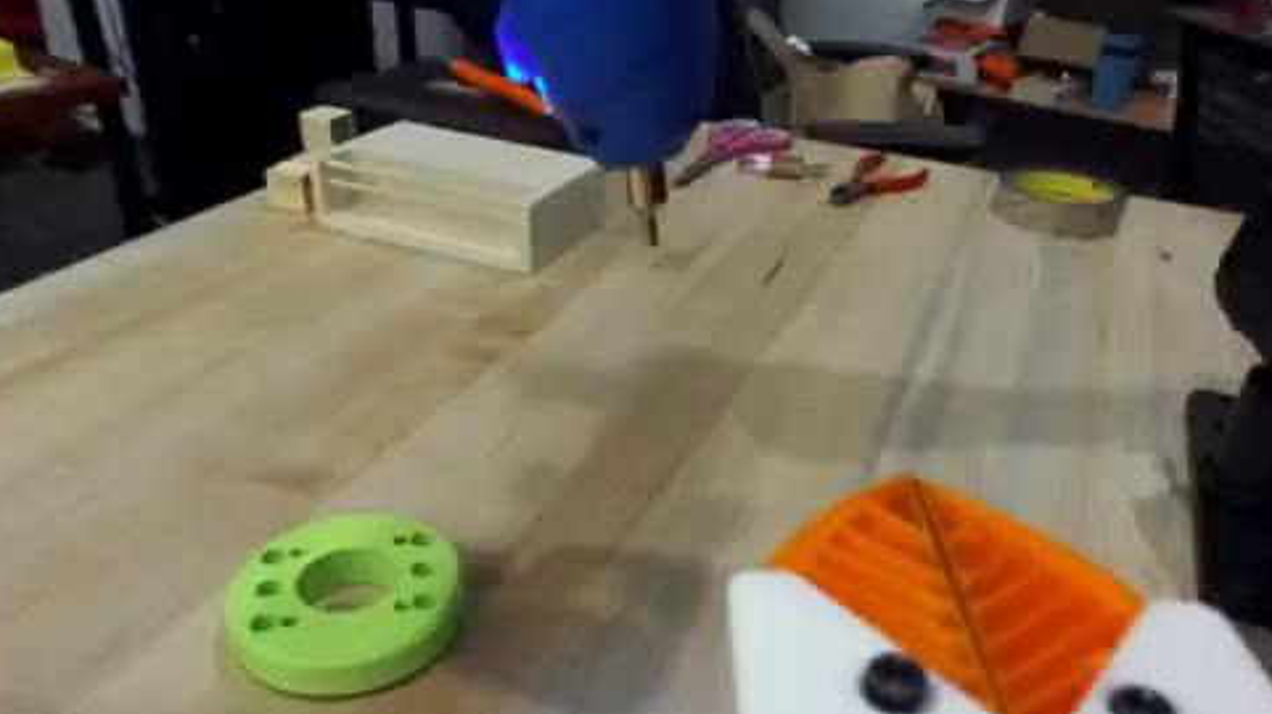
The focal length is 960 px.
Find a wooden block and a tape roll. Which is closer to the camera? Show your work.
Wooden block: at (466, 194), depth ≈ 67.3 cm
Tape roll: at (1061, 199), depth ≈ 79.3 cm
Compare the depths: 67.3 < 79.3
Closer: wooden block
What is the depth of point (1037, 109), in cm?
224.8
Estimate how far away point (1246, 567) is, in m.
0.428
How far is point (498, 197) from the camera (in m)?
0.661
